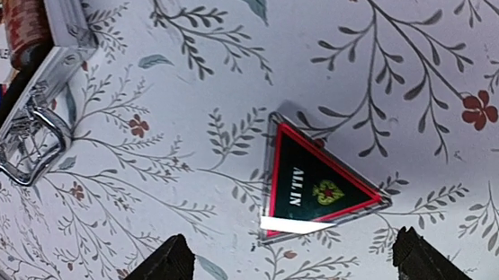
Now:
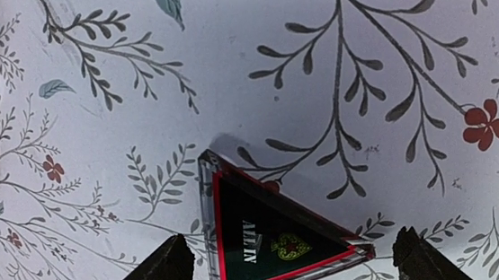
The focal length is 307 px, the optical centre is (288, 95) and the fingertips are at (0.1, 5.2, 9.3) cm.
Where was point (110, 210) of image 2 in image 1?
[183, 161]
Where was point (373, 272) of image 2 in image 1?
[390, 227]
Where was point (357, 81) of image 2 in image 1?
[385, 69]
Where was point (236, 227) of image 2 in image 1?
[288, 173]
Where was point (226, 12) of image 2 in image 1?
[298, 16]
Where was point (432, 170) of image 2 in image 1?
[438, 141]
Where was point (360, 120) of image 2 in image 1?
[386, 97]
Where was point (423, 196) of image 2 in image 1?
[431, 161]
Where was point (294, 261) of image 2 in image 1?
[329, 206]
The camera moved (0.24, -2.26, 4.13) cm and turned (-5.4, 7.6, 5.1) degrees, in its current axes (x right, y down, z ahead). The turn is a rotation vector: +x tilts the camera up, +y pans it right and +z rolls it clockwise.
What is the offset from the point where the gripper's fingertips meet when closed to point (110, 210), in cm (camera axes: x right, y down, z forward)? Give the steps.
Match in image 1: (183, 161)
Lens distortion: too large to triangulate
Depth by eye ≈ 11.0 cm
Right of the camera ≈ -7.6 cm
Down from the camera ≈ 5.0 cm
Offset = (right, down, depth) - fingertips = (-7.6, 5.0, 11.0) - (0.1, 5.2, 9.3) = (-7.7, -0.2, 1.7) cm
Between the fingers? no
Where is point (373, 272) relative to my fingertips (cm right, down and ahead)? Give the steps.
Match in image 1: (390, 227)
Lens distortion: too large to triangulate
Depth by eye ≈ 10.4 cm
Right of the camera ≈ 3.4 cm
Down from the camera ≈ 7.0 cm
Offset = (right, down, depth) - fingertips = (3.4, 7.0, 10.4) - (0.1, 5.2, 9.3) = (3.3, 1.8, 1.1) cm
Between the fingers? no
